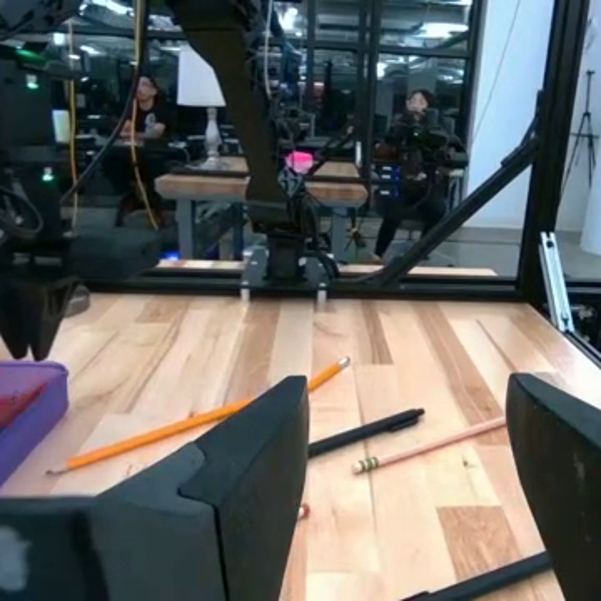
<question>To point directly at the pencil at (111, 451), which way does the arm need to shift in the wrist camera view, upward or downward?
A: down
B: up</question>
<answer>A</answer>
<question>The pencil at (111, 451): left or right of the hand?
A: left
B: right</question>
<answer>A</answer>
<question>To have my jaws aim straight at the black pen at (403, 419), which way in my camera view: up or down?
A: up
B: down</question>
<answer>B</answer>
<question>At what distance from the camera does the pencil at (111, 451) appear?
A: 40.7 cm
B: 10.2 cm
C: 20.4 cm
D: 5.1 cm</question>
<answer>A</answer>
